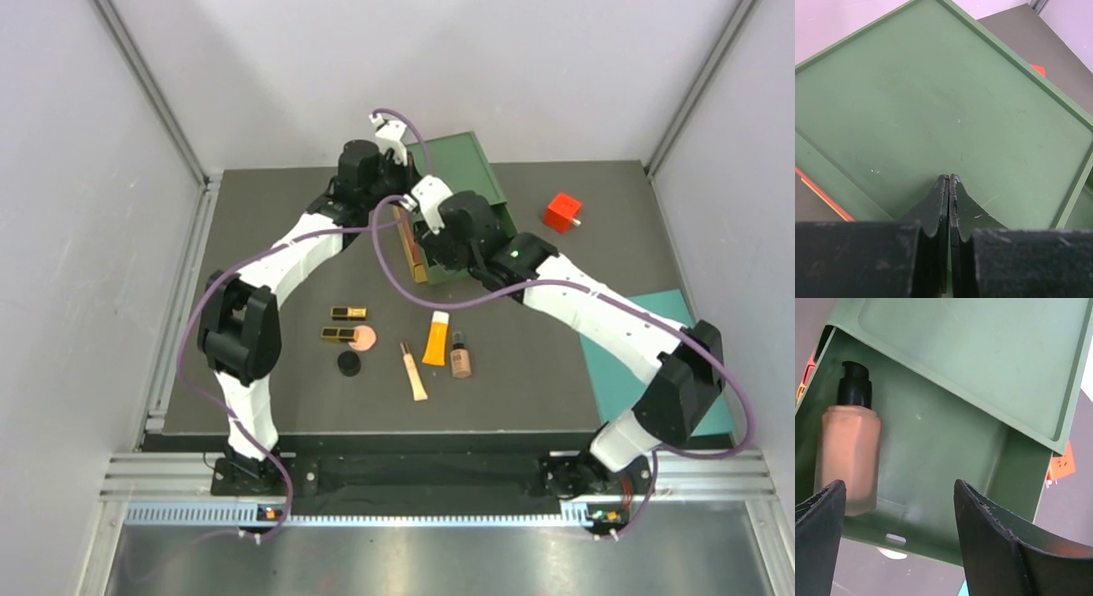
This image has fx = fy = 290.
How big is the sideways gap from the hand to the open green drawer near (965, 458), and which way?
57 mm to the right
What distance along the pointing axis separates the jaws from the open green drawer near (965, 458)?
about 78 mm
